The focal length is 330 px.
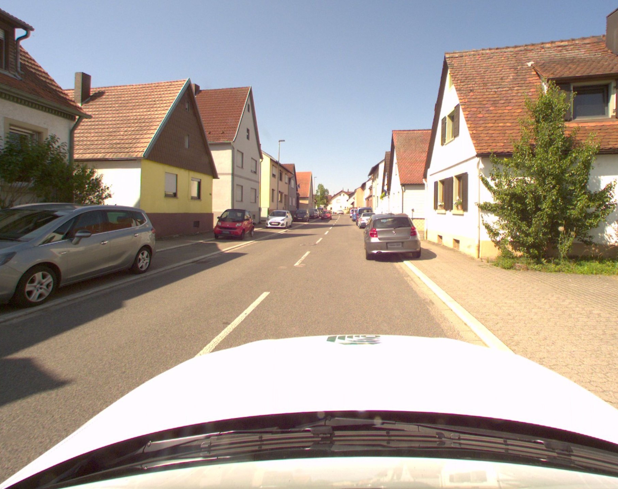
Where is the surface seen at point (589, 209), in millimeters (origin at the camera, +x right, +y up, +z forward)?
(7861, 923, 8274)

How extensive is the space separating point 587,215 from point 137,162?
16.5m

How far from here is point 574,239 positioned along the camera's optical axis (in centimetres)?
851

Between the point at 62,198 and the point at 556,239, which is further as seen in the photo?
the point at 62,198

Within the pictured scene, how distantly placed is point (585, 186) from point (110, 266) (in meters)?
10.9

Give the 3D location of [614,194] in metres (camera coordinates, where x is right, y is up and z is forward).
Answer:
(8.44, 1.32, 8.02)

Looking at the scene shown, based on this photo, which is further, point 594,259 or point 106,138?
point 106,138

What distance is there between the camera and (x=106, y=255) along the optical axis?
7.39m

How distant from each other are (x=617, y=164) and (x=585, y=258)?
2.74 meters

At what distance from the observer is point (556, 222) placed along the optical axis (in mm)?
7890

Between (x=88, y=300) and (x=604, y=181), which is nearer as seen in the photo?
(x=88, y=300)

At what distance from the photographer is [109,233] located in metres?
7.36

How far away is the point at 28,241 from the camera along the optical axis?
19.4 feet

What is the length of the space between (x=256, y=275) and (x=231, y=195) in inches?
731

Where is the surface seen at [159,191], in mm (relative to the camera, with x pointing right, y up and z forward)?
(-7005, 2563, 16588)

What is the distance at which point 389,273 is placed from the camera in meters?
7.87

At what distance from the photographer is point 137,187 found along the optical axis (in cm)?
1522

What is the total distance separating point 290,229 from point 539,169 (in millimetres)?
21394

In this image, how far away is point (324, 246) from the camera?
1435 cm

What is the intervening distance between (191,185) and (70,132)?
8098 millimetres

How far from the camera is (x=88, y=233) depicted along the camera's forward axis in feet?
22.1

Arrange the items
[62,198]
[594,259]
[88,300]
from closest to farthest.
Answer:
[88,300], [594,259], [62,198]

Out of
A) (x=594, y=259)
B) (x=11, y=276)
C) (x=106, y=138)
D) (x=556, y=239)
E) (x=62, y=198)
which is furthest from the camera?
(x=106, y=138)
